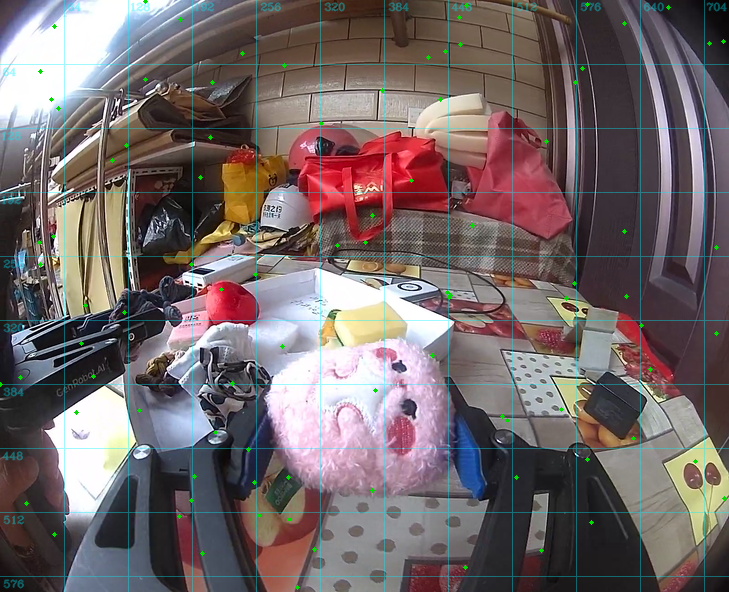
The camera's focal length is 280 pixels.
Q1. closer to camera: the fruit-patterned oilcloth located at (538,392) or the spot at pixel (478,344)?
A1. The fruit-patterned oilcloth located at (538,392)

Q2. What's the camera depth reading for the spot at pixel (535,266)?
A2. About 60.6 cm

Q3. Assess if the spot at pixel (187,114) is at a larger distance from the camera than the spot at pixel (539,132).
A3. No

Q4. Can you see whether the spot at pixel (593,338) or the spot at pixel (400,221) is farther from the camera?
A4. The spot at pixel (400,221)

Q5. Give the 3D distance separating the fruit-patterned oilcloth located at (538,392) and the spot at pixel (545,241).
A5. About 50.4 cm

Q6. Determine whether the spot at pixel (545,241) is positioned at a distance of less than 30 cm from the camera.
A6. No

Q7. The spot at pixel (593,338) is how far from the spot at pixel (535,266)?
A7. About 39.9 cm

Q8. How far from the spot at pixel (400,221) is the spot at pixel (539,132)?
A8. About 73.7 cm

